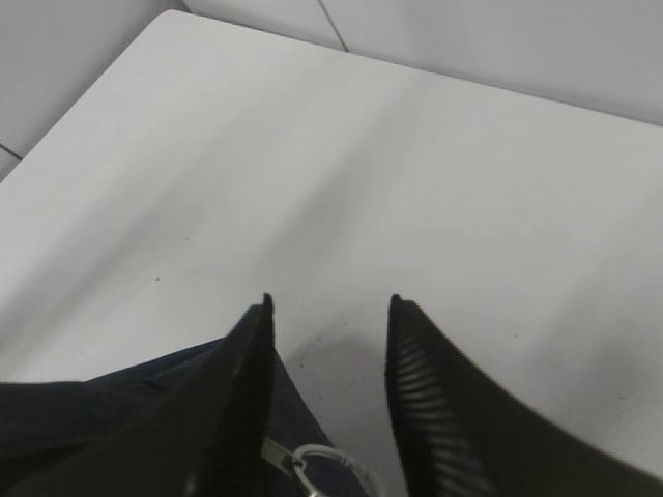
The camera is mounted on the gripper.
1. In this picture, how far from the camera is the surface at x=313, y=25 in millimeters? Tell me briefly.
Roughly 470 mm.
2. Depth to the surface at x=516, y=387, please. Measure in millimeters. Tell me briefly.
Roughly 240 mm from the viewpoint.
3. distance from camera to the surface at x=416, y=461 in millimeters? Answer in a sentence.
It's roughly 95 mm from the lens.
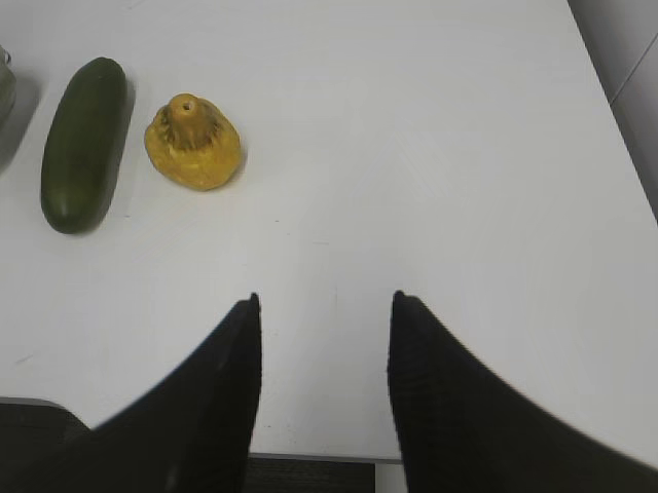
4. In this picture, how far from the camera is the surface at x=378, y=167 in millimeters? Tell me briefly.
Roughly 444 mm.
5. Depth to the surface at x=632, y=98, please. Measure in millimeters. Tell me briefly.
Roughly 526 mm from the viewpoint.
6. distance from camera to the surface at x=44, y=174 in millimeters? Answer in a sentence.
It's roughly 375 mm from the lens.
